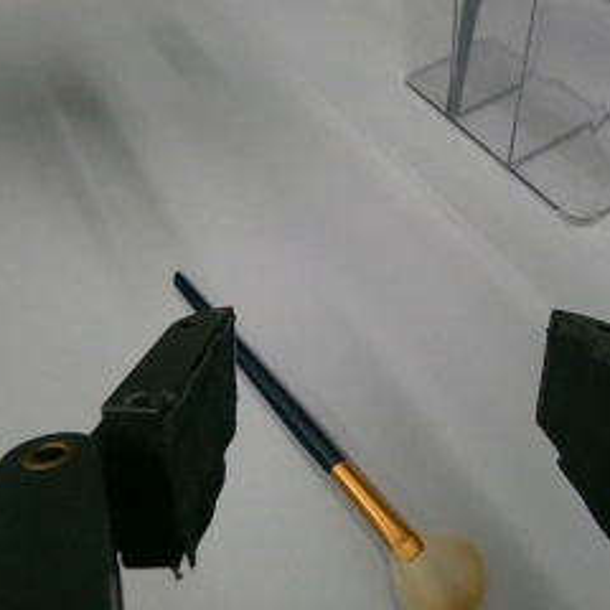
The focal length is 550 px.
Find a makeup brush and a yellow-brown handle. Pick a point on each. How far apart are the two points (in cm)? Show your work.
Makeup brush: at (438, 568), depth: about 15.3 cm
Yellow-brown handle: at (392, 529), depth: about 16.1 cm
Difference in the image plane: about 1.4 cm
Depth difference = 16.1 - 15.3 = 0.8 cm
Distance = sqrt(difference in the image plane^2 + depth difference^2) = sqrt(1.4^2 + 0.8^2) = 1.6 cm
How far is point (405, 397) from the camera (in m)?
0.189
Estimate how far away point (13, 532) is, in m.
0.055
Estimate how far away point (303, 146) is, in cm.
26.9
